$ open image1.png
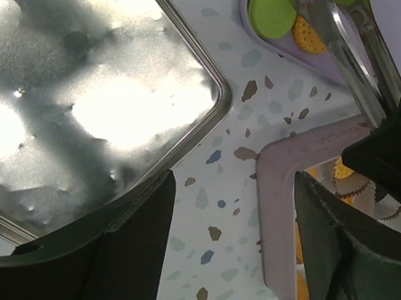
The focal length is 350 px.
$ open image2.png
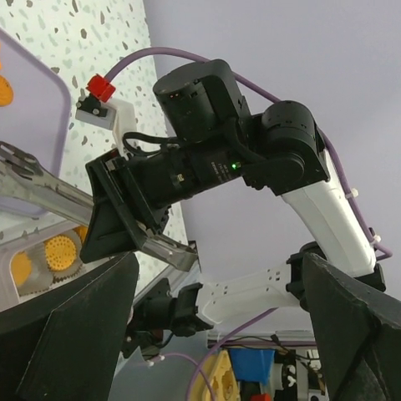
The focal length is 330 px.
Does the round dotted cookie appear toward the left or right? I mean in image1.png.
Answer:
right
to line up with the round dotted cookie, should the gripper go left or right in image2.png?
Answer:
left
